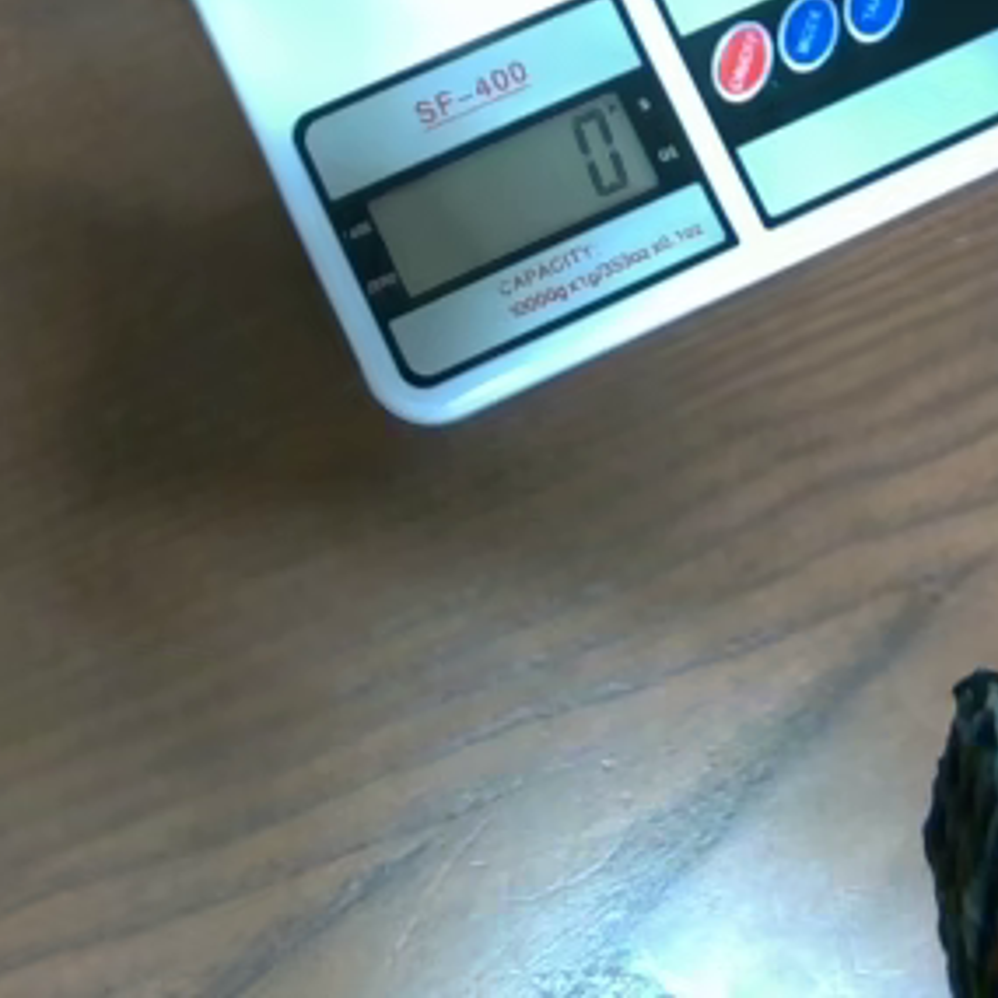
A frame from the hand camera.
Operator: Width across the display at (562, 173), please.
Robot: 2.0 centimetres
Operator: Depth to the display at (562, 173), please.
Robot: 21.2 centimetres
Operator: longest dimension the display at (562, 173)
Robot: 5.1 centimetres
